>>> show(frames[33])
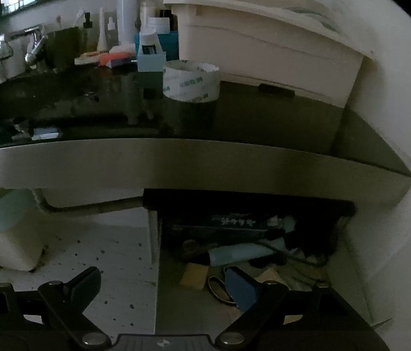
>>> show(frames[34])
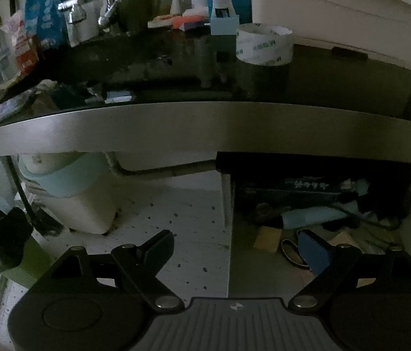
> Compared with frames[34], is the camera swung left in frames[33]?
no
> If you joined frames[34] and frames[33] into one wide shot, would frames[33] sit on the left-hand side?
no
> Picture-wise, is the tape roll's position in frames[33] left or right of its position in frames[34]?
left
